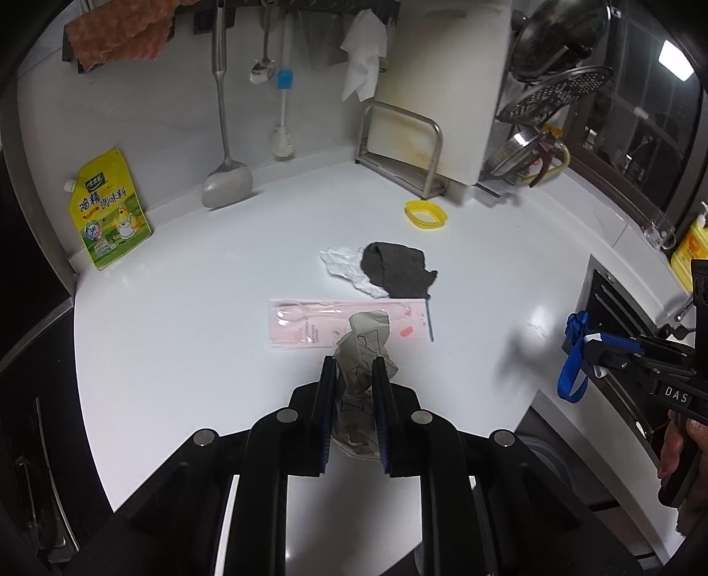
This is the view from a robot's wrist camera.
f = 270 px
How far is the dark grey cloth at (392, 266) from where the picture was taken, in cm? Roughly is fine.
32 centimetres

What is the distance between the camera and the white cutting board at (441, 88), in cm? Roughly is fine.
37 centimetres

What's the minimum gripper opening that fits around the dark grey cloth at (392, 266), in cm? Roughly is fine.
10 centimetres

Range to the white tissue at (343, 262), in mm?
360 millimetres

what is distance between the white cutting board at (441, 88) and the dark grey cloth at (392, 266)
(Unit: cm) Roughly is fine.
36 centimetres

